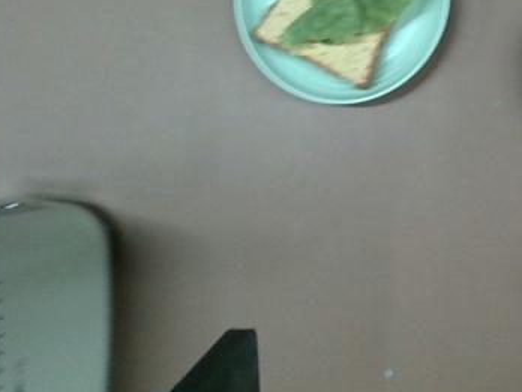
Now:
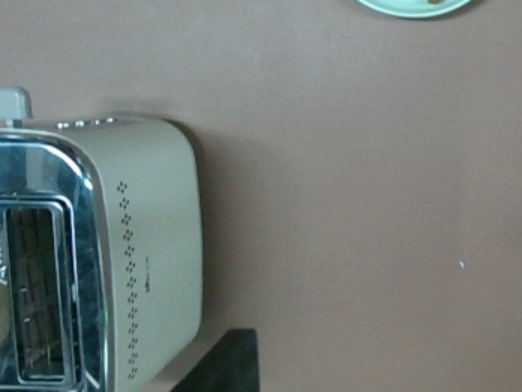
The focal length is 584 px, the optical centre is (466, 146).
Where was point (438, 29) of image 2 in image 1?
[367, 116]
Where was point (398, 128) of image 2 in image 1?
[322, 220]
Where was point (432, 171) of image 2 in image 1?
[358, 269]
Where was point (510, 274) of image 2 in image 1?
[441, 387]
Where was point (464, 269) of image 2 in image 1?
[390, 379]
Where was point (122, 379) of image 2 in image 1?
out of view
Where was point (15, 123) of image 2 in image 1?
out of view
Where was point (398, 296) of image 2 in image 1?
out of view
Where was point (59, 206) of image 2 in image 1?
out of view
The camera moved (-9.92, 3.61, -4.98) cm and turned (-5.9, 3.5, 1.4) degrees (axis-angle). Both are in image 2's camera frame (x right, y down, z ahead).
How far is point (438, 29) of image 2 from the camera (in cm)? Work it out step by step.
Match in image 1: (367, 116)
Lens distortion: small
Corrected for the turn = (367, 116) rotated by (5.9, -3.5, -1.4) degrees = (327, 57)
Disparity in x = 327 - 438 = -111 px
Pixels from centre = 327 - 466 = -139 px
Depth = (focal length * move right - pixels from centre * move ahead) / disparity = (584 * (-9.92) - (-139) * (-4.98)) / (-111) = (-5793.28 - 692.22) / (-111) = -6485.5 / (-111) = 58.4 cm
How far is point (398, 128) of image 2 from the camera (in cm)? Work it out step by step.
Match in image 1: (322, 220)
Lens distortion: small
Corrected for the turn = (322, 220) rotated by (5.9, -3.5, -1.4) degrees = (286, 164)
Disparity in x = 286 - 398 = -112 px
Pixels from centre = 286 - 466 = -180 px
Depth = (focal length * move right - pixels from centre * move ahead) / disparity = (584 * (-9.92) - (-180) * (-4.98)) / (-112) = (-5793.28 - 896.4) / (-112) = -6689.68 / (-112) = 59.7 cm
